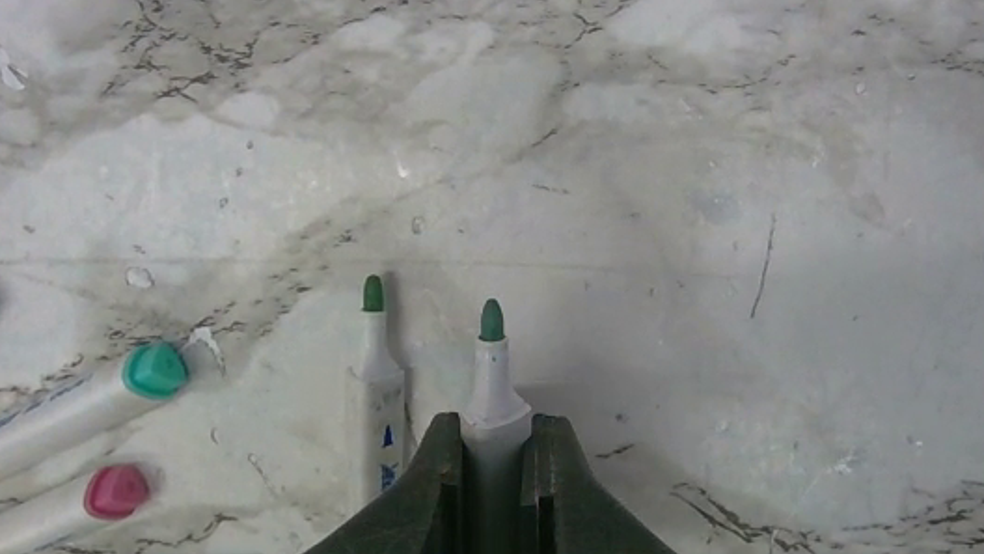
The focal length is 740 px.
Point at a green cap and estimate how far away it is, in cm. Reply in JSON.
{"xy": [155, 372], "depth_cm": 15.7}
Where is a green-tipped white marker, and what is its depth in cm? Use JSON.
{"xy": [375, 428], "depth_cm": 15.7}
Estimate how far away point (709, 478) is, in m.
0.159
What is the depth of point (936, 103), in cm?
13.7
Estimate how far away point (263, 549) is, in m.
0.176
